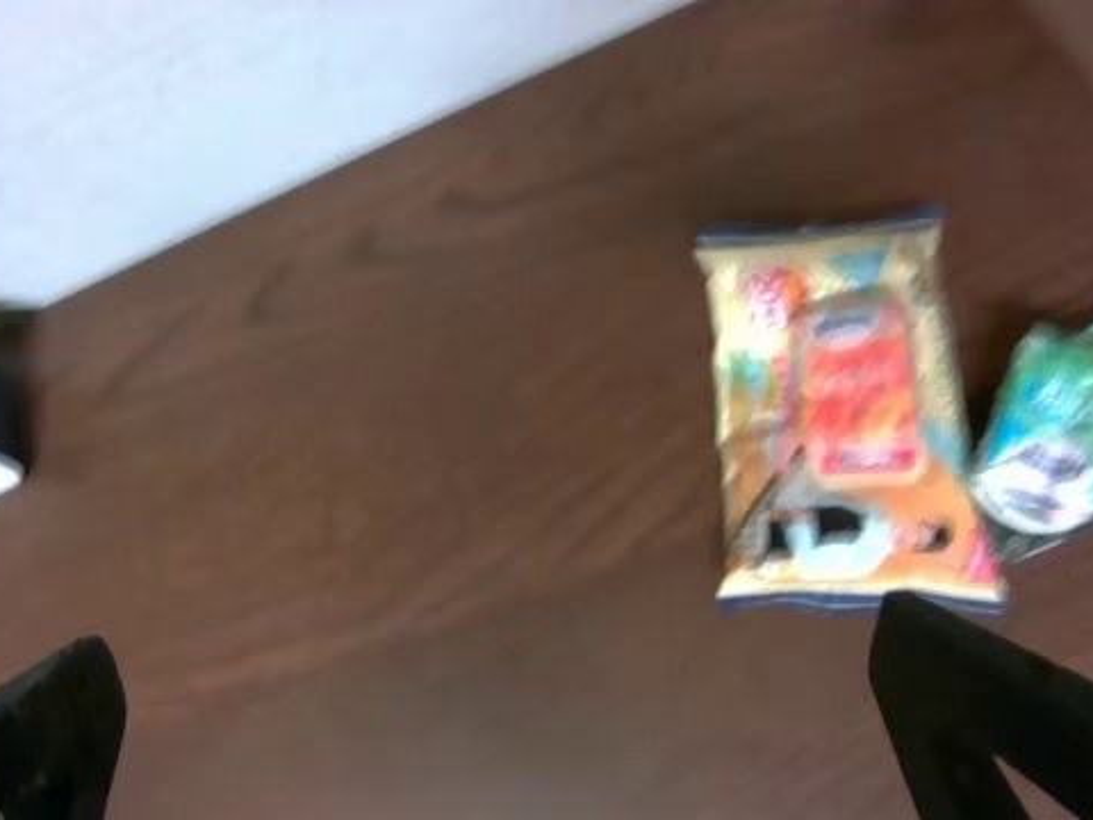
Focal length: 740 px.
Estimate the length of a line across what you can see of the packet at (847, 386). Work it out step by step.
Real span ≈ 20.6 cm
Endpoints: (838, 225), (861, 607)
Span in the image = sqrt((861 - 838)^2 + (607 - 225)^2) = 383 px
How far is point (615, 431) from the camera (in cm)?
45.3
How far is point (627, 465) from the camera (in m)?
0.445
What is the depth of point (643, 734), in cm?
39.9
